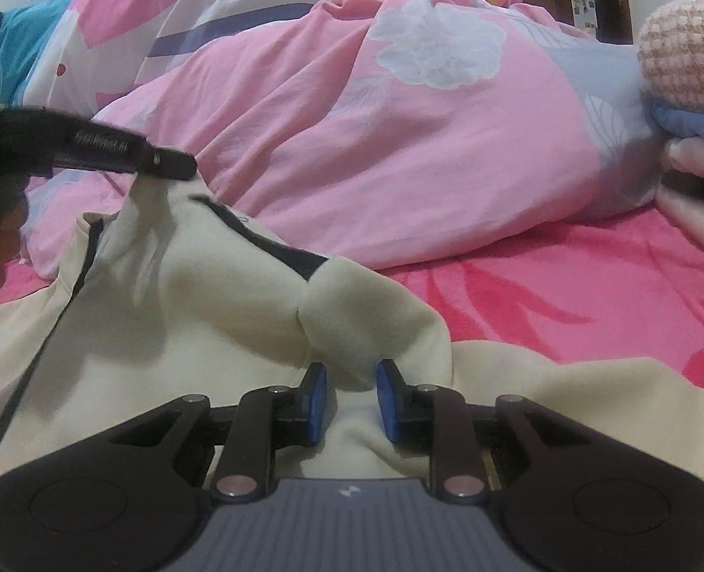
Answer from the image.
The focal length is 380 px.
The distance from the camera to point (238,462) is 6 centimeters.
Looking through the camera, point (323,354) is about 14 centimeters away.
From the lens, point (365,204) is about 21 centimeters away.
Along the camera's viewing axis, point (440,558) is 4 centimeters out.
